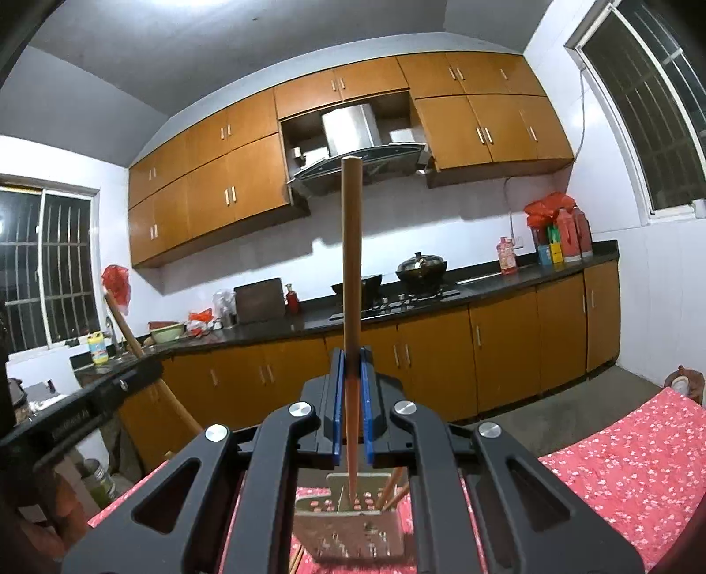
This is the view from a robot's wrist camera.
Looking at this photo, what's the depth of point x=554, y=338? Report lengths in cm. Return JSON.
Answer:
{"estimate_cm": 122.9}
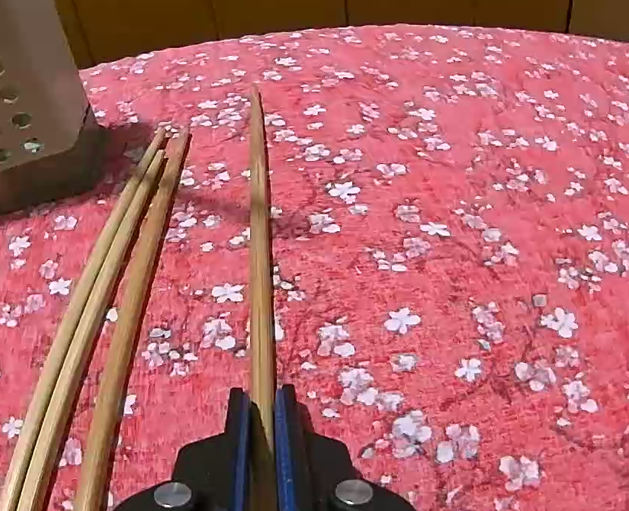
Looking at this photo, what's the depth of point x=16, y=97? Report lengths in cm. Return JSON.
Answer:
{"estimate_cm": 16.3}
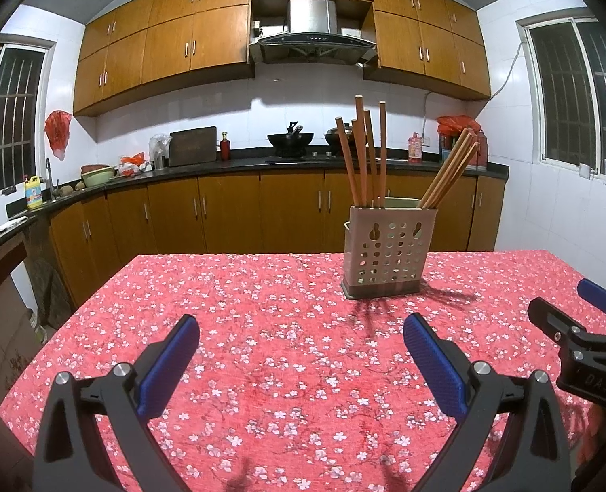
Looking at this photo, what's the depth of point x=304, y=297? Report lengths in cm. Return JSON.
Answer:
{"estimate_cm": 37.8}
